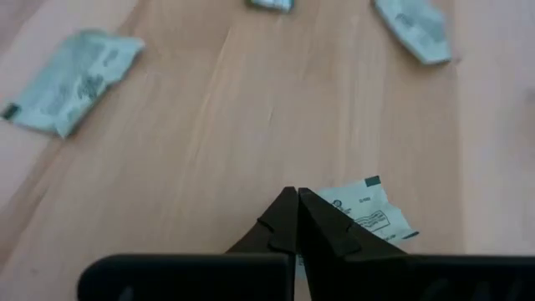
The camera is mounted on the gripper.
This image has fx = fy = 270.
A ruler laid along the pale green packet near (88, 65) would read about 2.2 in.
